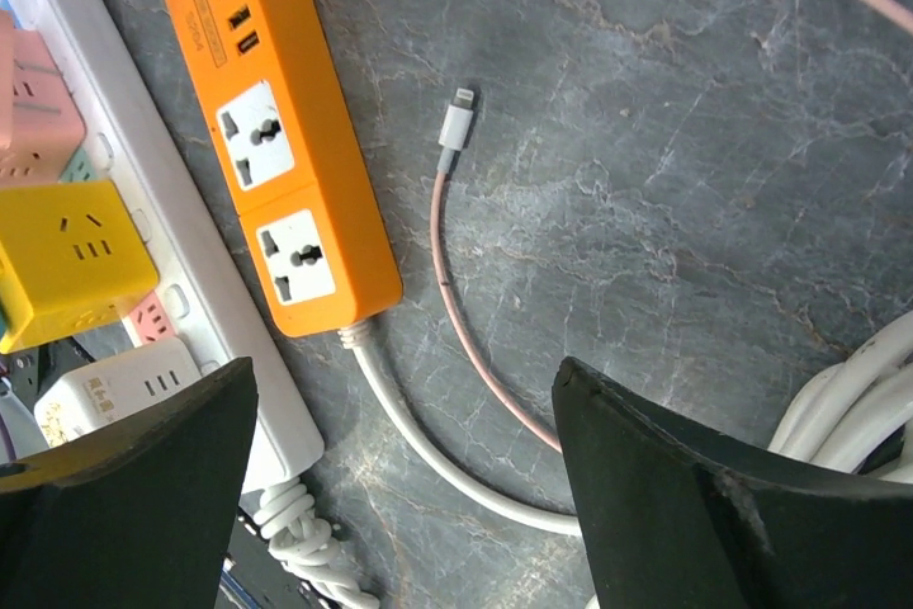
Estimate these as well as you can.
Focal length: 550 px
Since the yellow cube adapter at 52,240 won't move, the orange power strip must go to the left in the image to meet it.
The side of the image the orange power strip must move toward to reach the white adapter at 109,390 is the left.
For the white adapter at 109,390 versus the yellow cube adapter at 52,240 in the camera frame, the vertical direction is down.
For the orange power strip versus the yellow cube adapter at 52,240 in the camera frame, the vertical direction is up.
